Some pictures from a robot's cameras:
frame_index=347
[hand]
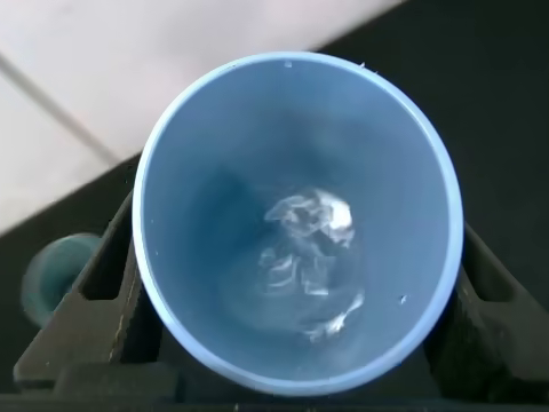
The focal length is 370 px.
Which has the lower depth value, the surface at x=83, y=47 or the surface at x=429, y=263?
the surface at x=429, y=263
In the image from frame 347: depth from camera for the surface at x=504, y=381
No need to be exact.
3 inches
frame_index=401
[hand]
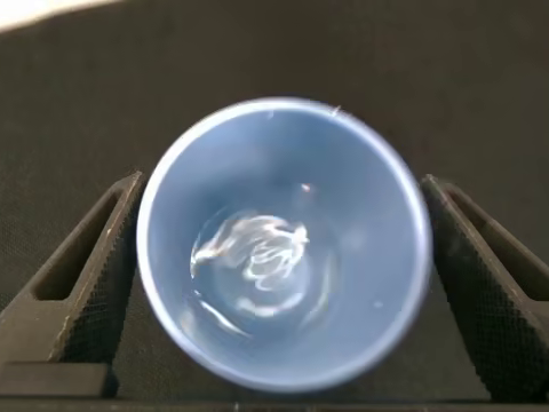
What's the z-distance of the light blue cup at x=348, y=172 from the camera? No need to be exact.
4 inches
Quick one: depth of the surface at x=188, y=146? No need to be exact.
4 inches
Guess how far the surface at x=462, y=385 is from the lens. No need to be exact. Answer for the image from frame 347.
3 inches
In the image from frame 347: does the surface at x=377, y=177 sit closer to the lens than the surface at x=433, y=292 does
nope
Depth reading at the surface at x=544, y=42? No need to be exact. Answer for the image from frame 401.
10 inches
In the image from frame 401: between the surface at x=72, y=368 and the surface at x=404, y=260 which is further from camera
the surface at x=404, y=260
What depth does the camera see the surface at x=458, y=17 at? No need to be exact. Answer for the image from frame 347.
17 inches
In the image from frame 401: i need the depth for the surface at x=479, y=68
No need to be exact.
9 inches
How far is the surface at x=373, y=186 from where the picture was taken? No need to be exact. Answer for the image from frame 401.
4 inches
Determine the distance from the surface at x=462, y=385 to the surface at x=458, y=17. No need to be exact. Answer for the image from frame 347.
18 inches
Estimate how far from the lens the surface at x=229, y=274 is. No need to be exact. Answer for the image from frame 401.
5 inches
